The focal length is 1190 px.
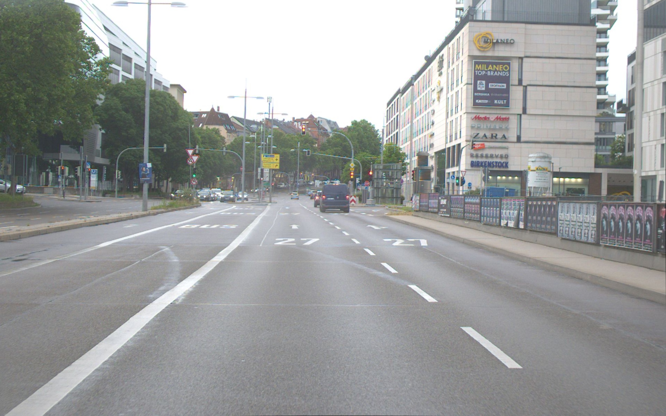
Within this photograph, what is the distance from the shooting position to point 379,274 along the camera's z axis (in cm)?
2202

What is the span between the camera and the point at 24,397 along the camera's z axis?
28.7ft

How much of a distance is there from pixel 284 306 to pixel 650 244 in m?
9.32

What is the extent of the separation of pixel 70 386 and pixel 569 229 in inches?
839

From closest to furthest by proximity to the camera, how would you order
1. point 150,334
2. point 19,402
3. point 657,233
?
point 19,402, point 150,334, point 657,233

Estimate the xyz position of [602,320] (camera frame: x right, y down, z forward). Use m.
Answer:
(3.39, 1.45, 14.84)

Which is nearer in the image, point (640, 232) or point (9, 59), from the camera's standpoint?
point (640, 232)

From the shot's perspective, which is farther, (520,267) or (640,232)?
(520,267)

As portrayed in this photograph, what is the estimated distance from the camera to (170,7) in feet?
233

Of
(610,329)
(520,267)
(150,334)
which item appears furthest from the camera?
(520,267)

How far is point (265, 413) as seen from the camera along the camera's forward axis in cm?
818

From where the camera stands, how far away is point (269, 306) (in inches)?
629

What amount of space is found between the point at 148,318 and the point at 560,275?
10747 millimetres

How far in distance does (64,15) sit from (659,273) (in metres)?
61.3

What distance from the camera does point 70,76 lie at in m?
79.3

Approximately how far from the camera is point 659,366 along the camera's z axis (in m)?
10.6

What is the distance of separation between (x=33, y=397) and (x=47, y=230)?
101 feet

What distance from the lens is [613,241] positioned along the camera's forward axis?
82.3 feet

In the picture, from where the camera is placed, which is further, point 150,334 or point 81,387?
point 150,334

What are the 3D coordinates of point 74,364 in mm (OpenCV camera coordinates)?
(-2232, 1396, 10356)

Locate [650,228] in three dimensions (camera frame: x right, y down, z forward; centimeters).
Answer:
(600, 47, 2234)

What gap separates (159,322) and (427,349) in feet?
12.0

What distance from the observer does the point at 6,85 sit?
75.7 metres
